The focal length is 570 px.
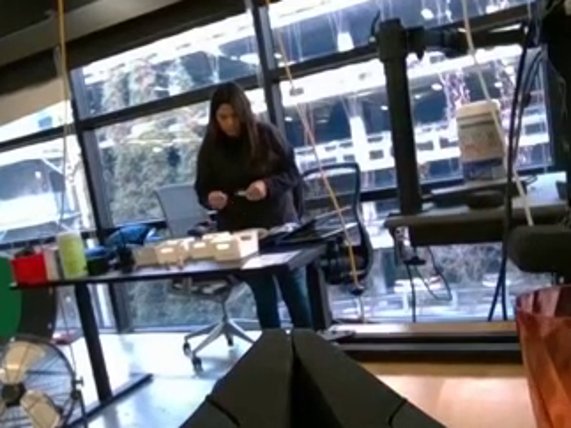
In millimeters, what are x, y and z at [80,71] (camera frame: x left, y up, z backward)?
(1576, 1087, -4338)

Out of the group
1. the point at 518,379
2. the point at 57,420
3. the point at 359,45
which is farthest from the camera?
the point at 359,45

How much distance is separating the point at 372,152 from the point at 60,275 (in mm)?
1989

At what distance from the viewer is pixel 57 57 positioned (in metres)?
4.30

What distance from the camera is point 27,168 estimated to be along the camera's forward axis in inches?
180.37

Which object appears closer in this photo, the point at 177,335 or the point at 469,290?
the point at 469,290

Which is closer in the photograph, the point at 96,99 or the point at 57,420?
the point at 57,420

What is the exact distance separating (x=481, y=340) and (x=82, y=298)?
2.69 metres

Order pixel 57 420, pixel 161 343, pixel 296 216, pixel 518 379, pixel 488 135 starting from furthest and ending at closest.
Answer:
pixel 161 343 > pixel 296 216 > pixel 57 420 > pixel 488 135 > pixel 518 379

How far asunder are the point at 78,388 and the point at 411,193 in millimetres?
2234

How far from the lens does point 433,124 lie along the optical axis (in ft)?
11.59

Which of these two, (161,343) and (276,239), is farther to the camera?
(161,343)

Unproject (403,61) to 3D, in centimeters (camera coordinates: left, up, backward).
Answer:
(-24.6, 32.0, -125.5)

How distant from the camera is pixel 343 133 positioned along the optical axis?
3687mm

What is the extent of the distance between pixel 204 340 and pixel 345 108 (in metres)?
1.73

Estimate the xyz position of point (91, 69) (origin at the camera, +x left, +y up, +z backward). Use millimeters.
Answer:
(1482, 1090, -4308)

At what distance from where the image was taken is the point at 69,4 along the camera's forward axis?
13.429ft

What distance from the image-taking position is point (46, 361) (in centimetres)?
281.5

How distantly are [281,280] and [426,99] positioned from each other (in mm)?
1479

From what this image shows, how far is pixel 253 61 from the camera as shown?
3.85 meters

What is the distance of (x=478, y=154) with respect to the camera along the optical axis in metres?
1.61

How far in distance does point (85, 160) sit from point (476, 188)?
11.860ft

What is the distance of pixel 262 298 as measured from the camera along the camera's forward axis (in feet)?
10.63
